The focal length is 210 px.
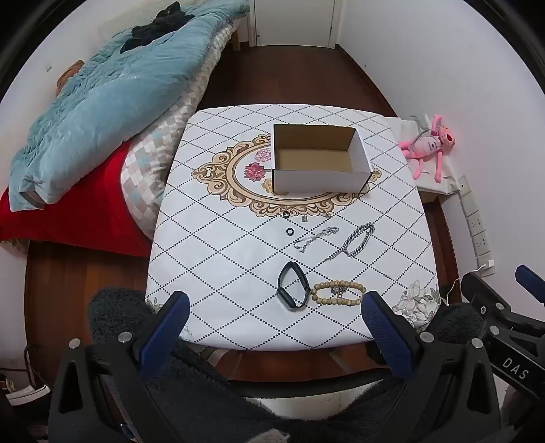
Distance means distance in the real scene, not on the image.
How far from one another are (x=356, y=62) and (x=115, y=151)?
1.925 metres

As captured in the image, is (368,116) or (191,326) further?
(368,116)

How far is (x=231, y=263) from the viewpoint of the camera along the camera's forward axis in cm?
33.5

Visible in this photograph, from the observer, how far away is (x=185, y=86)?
495mm

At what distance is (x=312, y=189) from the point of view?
37.2 centimetres

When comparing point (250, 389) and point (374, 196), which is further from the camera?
point (374, 196)

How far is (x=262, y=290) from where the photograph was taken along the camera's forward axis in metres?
0.320

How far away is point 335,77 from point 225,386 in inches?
73.05

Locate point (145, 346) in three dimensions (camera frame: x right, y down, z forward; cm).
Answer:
(-4.9, 4.4, 6.0)

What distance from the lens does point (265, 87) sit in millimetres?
1185

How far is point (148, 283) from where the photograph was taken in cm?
32.1

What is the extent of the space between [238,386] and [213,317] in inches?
5.58

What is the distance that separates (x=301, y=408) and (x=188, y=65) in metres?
0.886

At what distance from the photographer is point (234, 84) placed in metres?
1.207

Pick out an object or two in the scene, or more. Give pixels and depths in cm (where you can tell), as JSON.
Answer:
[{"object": "thick silver chain", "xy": [358, 238]}, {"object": "table", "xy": [218, 272], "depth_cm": 33.0}, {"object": "wooden bead bracelet", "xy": [337, 294]}, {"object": "thin silver chain", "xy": [314, 238]}, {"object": "black wristband", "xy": [291, 286], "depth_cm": 32.2}, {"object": "blue quilt", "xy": [102, 102]}]

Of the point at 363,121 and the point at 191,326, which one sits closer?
the point at 191,326

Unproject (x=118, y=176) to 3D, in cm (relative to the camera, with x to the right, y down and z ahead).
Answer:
(-34.2, -12.1, 35.6)

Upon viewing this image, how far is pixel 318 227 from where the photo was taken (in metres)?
0.358
